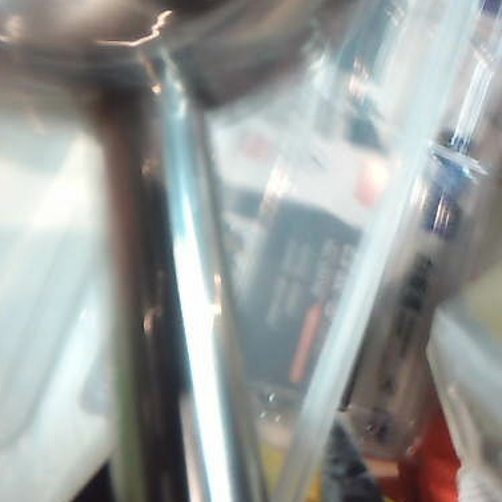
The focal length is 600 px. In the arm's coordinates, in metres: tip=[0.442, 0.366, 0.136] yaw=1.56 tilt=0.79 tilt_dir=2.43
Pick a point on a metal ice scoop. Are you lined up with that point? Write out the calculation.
Metal ice scoop: at (117, 3)
Going straight down, the gripper lands at: (92, 319)
Gap right in the image ≈ -0.002 m
Gap up in the image ≈ 0.085 m
Image right, in the arm's axes = (cos(yaw), sin(yaw)) = (cos(1.56), sin(1.56)) = (0.011, 1.000)
Image up, in the arm's axes = (-sin(yaw), cos(yaw)) = (-1.000, 0.011)
Move = gap right · image right + gap up · image up = -0.002 · (0.011, 1.000) + 0.085 · (-1.000, 0.011) = (-0.085, -0.001) m
New position = tip + move = (0.442, 0.366) + (-0.085, -0.001) = (0.357, 0.365) m
Distance to move = √((-0.085)² + (-0.001)²) = 0.085 m
Lined up (within 0.02 m)? 0.085 ≥ 0.02, so no
